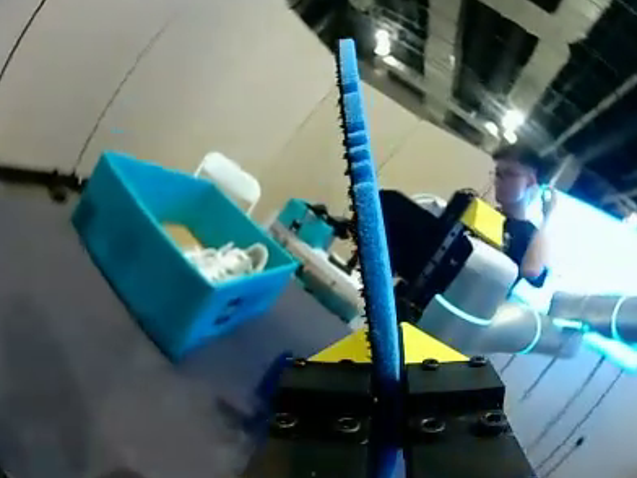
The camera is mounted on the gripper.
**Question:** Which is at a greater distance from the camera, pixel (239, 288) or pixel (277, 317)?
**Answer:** Pixel (277, 317).

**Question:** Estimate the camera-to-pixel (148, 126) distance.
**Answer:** 197 cm.

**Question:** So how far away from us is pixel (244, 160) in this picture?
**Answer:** 289 cm.

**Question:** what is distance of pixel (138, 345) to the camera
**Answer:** 41 cm.

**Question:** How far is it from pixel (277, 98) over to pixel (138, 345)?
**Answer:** 259 cm.

